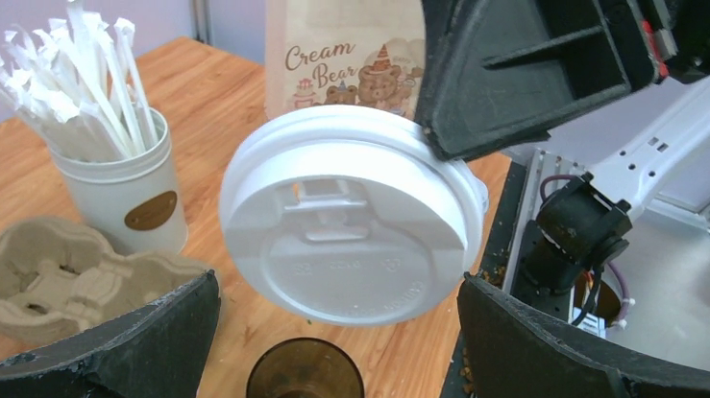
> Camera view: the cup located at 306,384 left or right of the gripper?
Left.
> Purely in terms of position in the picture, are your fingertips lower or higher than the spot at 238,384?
Higher.
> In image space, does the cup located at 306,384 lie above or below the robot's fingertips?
Below.
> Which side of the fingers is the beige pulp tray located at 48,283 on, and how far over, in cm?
27.9 centimeters to the left.
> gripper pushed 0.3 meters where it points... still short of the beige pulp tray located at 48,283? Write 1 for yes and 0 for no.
0
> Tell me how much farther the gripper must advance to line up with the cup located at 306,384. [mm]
About 54 millimeters.
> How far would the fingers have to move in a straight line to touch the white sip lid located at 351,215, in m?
About 0.038 meters.
